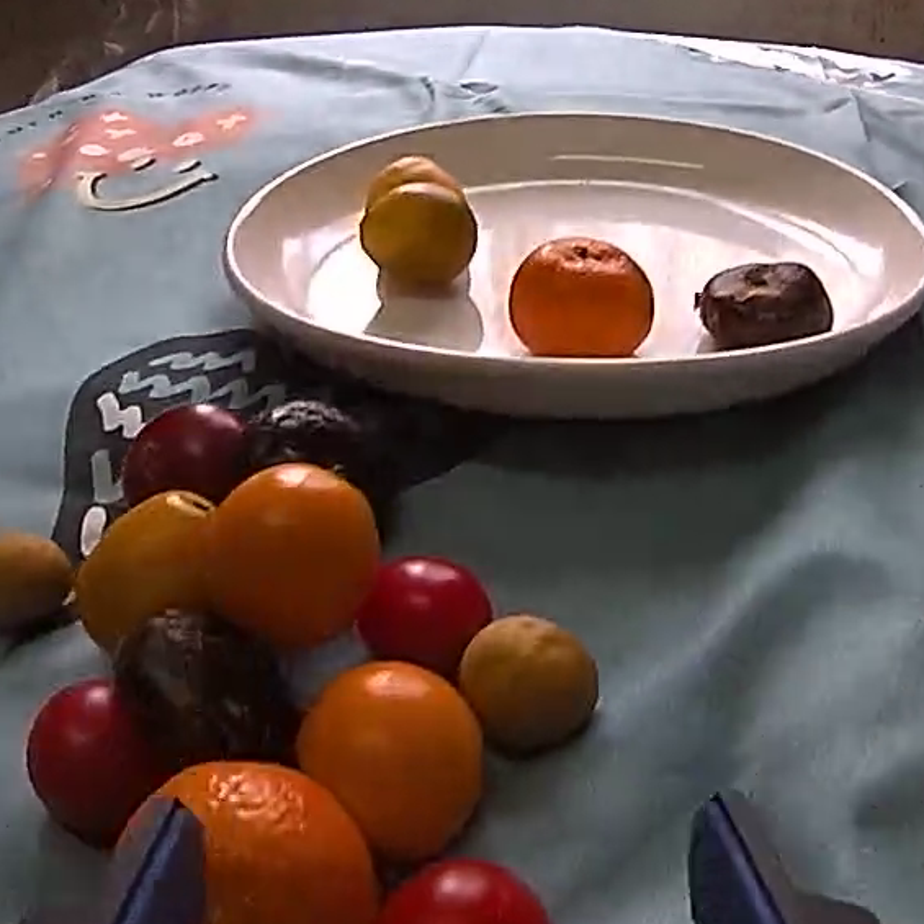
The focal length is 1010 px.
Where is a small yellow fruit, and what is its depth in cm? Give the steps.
Location: (527, 677)
Edge pixels: (496, 621), (563, 739)
Size in pixels = √((563 − 496)² + (739 − 621)²) = 136 px
True size ≈ 2.7 cm
Depth = focal length × true size / size in pixels = 1010 × 2.7 / 136 = 20.1 cm
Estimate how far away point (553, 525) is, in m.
0.260
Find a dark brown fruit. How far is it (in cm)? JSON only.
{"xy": [762, 301], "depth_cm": 29.2}
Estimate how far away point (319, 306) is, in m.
0.345
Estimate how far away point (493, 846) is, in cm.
18.7
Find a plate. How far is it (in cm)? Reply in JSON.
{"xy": [690, 198], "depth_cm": 40.2}
